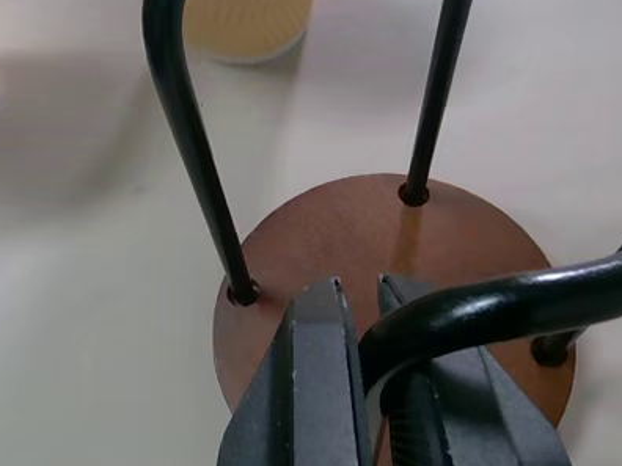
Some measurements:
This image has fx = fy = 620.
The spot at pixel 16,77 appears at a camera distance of 24 cm.
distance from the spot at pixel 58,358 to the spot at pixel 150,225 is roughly 5 cm
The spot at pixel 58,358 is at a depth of 19 cm.
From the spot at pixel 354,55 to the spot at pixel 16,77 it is 13 cm.
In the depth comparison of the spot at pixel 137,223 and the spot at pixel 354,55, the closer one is the spot at pixel 137,223.
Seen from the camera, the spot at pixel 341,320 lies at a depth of 8 cm.
